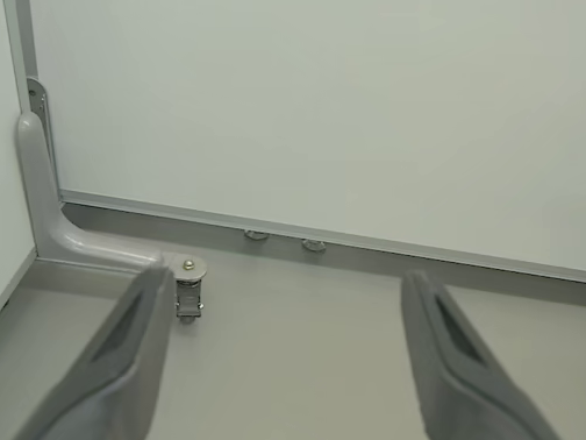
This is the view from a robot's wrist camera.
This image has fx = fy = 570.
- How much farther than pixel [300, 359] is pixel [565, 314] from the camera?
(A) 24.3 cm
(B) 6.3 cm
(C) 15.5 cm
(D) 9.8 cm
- (C)
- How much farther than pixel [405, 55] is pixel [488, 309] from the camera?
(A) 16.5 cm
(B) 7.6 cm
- (A)
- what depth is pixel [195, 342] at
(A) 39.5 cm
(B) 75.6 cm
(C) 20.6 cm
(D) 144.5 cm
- (B)
